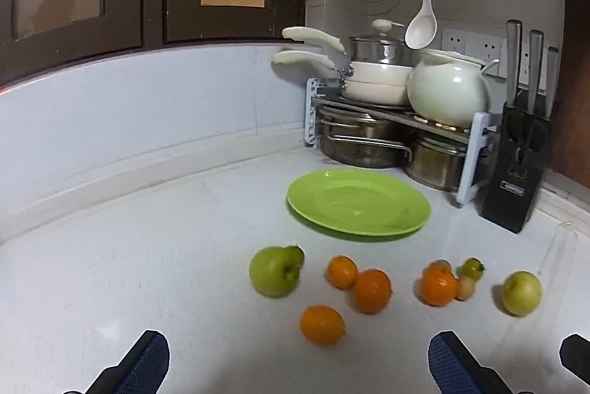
**If the arm's fingers were set just wide enough for the green apple located at <275, 266>, would they be too narrow for the white pot located at <447, 86>?**
yes

**Would a sleeve tailored to the white pot located at <447, 86> be too loose on the green apple located at <275, 266>?**
yes

